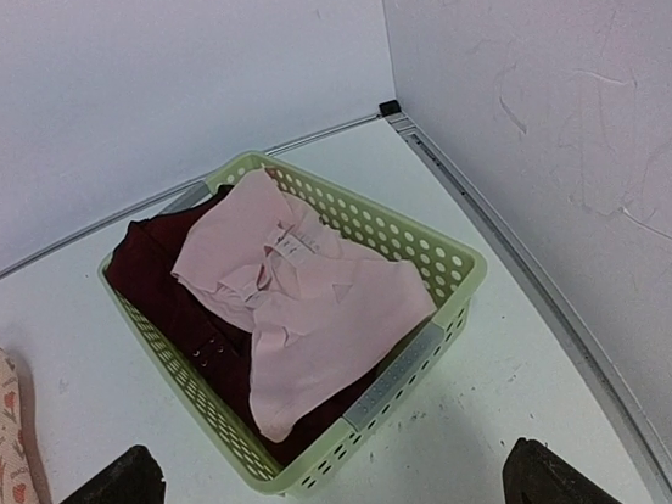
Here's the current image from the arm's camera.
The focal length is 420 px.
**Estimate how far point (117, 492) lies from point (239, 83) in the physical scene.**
About 56.5 cm, straight-line.

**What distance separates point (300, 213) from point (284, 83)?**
About 28.0 cm.

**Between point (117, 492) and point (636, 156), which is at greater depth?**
Probably point (636, 156).

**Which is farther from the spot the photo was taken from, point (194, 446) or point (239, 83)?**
Point (239, 83) is deeper.

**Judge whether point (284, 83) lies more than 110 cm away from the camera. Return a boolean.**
False

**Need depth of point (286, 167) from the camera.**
Roughly 39.0 cm.

